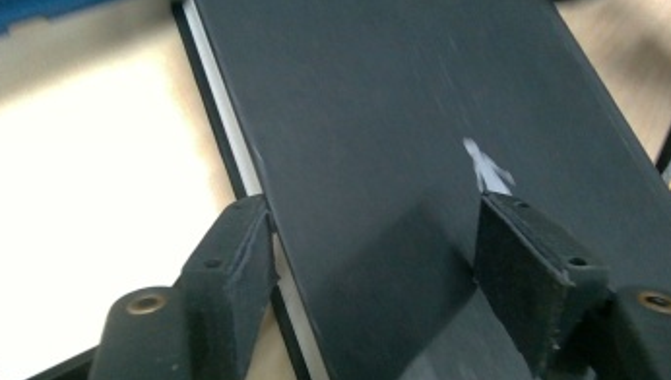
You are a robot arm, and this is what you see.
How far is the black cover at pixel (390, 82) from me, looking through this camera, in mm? 123 mm
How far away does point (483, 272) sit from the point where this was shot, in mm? 94 mm
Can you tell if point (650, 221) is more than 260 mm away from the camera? no
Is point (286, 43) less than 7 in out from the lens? yes
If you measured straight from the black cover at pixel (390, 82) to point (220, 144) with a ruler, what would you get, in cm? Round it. 6 cm
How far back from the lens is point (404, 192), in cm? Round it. 11 cm
